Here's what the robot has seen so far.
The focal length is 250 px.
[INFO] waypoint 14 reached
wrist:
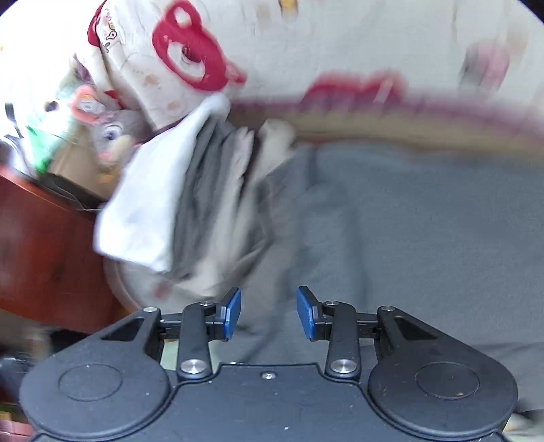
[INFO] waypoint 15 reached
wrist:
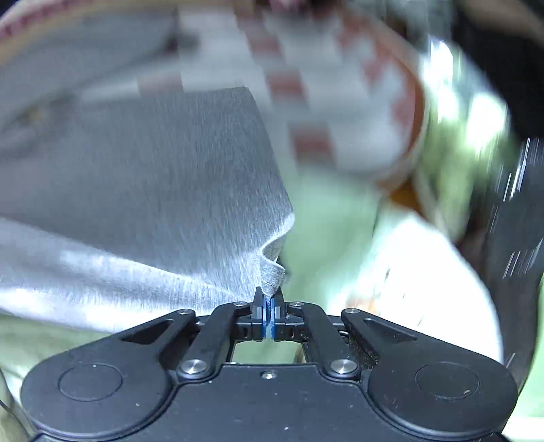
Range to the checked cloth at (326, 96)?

39 cm

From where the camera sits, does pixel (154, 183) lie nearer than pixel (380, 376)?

no

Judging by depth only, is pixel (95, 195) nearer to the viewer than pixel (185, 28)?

yes

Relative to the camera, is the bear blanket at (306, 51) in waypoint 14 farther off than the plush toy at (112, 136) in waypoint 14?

no

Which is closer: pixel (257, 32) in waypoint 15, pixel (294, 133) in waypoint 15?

pixel (294, 133) in waypoint 15

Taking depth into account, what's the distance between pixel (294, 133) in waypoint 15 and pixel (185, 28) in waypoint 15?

35 cm

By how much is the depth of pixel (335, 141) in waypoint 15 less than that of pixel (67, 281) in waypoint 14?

18 cm

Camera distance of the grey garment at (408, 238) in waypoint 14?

37 cm

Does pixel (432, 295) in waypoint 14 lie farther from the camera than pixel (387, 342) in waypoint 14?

yes

